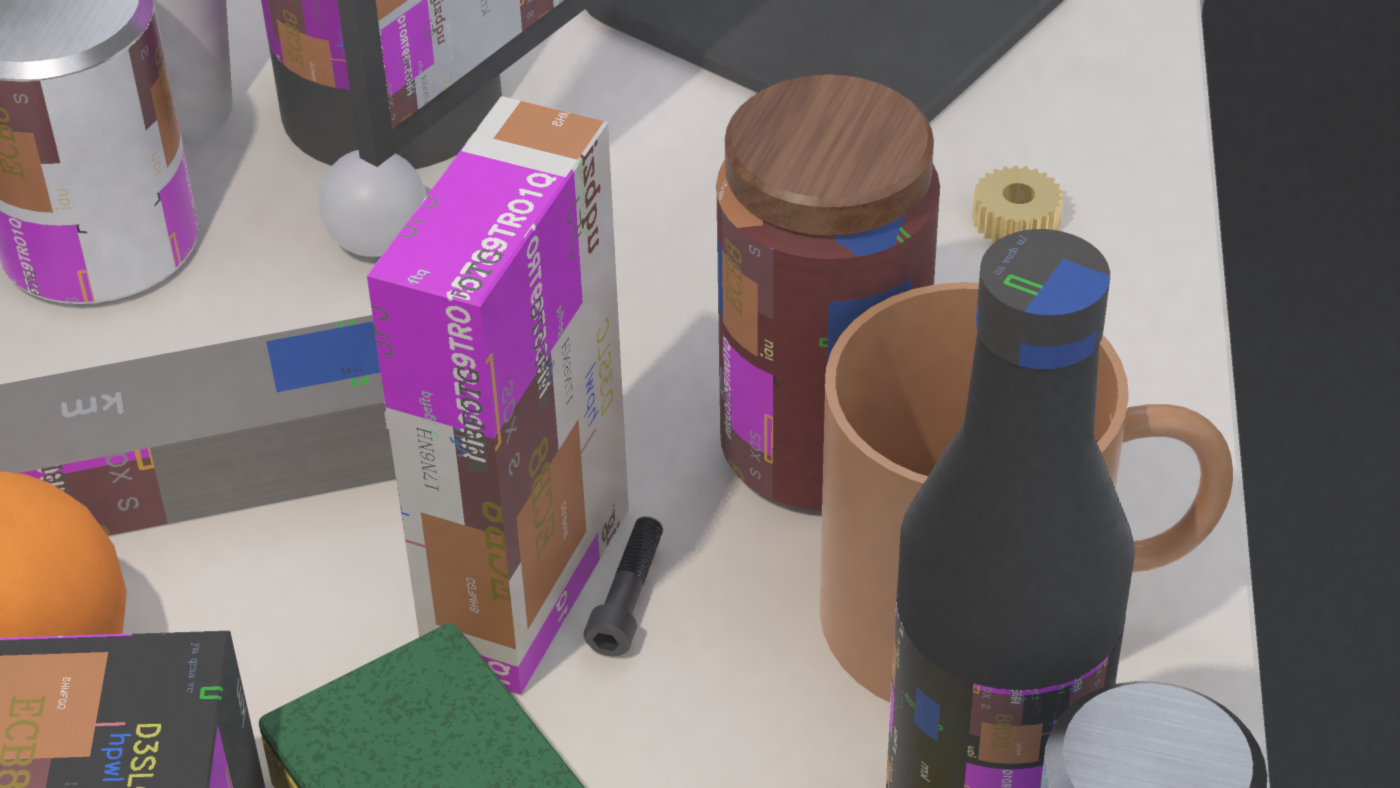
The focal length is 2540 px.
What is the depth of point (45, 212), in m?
0.894
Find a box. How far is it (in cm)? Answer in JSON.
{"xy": [506, 382], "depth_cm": 71.3}
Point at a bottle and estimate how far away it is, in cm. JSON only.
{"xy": [1012, 536], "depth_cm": 62.0}
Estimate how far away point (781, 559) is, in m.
0.835
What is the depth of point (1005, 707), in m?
0.652
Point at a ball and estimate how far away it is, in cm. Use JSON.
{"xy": [368, 202], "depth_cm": 91.8}
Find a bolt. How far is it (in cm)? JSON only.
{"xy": [624, 592], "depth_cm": 80.9}
